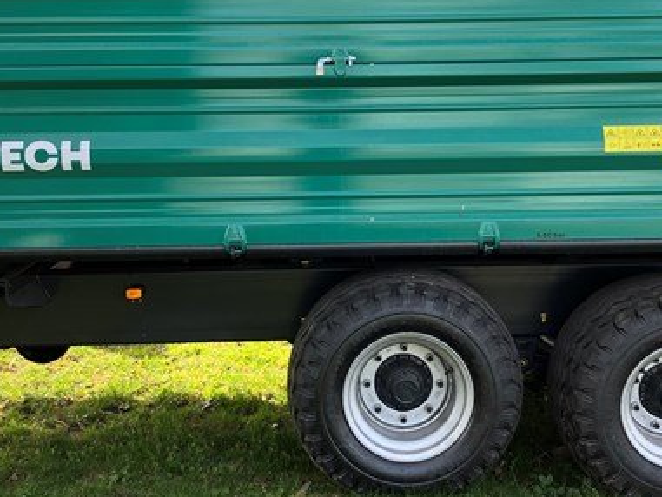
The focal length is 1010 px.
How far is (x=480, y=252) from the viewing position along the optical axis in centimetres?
406

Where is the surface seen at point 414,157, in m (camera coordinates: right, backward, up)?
(0.33, -3.96, 0.36)

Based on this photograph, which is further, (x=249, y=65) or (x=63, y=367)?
(x=63, y=367)

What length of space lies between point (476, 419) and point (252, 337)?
1039 mm

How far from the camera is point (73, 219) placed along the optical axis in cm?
402

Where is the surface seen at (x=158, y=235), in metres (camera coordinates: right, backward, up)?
(-0.68, -4.02, 0.05)

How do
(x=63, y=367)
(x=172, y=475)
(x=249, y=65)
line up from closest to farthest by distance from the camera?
(x=249, y=65)
(x=172, y=475)
(x=63, y=367)

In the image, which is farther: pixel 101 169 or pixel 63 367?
pixel 63 367

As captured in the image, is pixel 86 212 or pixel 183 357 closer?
pixel 86 212

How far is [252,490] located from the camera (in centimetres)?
449

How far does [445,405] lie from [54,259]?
5.73 ft

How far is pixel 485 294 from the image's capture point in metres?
4.39

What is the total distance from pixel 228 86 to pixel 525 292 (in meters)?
1.57

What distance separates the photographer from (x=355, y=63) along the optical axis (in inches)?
154

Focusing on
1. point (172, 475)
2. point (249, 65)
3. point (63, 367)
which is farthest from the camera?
point (63, 367)

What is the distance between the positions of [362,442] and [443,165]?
123cm

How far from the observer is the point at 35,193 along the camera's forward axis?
158 inches

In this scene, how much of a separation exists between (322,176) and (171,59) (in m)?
0.74

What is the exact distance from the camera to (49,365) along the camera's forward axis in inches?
255

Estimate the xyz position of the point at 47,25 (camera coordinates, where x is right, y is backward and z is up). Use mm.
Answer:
(-1094, -3904, 864)

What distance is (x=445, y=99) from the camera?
3.95 m

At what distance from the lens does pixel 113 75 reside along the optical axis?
12.8 feet

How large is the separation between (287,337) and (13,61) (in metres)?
1.63
